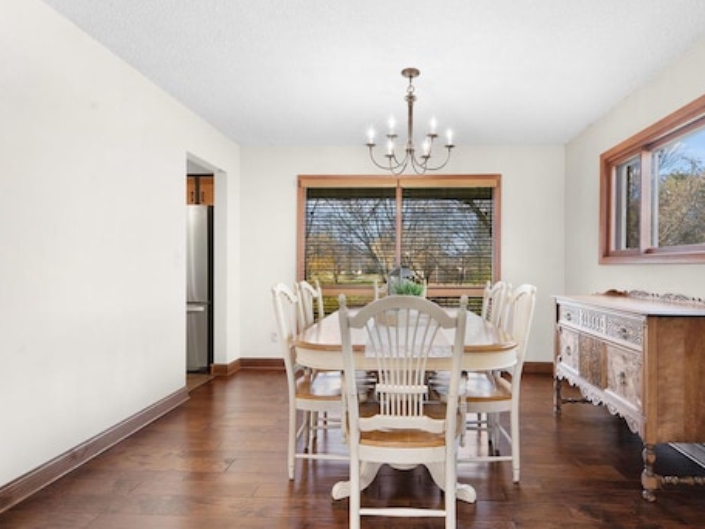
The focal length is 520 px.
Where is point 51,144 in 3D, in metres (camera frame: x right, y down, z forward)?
(-1.54, -0.61, 2.79)

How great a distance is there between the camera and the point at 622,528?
2.07 meters

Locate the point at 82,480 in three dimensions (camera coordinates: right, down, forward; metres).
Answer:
(-1.38, 1.11, 2.73)

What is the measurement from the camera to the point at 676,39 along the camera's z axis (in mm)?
2872

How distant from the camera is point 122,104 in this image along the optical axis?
138 inches

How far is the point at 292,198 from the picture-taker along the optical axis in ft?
18.5

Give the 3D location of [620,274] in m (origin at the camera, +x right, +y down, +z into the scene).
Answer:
(2.10, 0.08, 3.89)

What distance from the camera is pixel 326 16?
2.74 metres

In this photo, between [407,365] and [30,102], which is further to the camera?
[30,102]

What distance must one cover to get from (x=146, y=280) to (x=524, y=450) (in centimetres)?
278

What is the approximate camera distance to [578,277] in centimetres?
484

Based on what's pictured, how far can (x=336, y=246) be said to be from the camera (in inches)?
220

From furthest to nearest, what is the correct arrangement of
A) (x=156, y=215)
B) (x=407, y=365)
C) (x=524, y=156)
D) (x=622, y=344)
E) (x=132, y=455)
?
(x=524, y=156), (x=156, y=215), (x=132, y=455), (x=622, y=344), (x=407, y=365)

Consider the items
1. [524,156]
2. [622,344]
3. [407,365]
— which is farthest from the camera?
[524,156]

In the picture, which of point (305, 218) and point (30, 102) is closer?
point (30, 102)

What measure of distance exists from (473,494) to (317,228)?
3.72 metres

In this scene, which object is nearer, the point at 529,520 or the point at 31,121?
the point at 529,520

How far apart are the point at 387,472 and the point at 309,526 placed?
0.68 m

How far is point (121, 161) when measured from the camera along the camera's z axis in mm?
3459

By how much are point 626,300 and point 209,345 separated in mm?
4021

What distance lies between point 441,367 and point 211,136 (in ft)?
12.1

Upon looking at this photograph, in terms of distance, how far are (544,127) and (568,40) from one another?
1.85m

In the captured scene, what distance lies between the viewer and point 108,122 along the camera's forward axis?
10.9 feet
